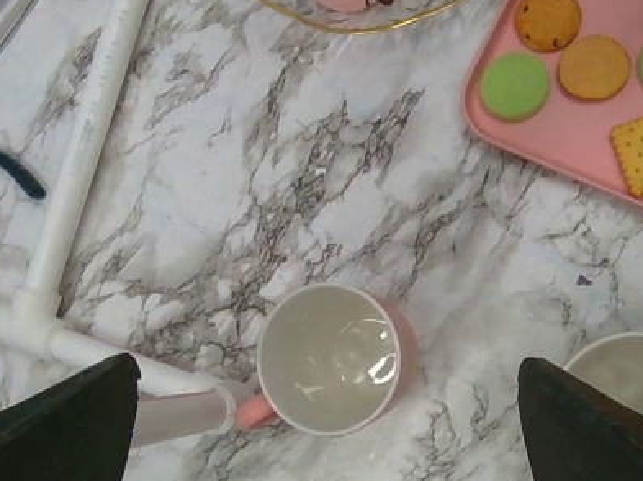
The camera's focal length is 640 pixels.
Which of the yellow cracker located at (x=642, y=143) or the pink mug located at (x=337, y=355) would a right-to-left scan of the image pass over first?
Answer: the yellow cracker
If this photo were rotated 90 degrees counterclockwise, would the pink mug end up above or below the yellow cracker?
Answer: below
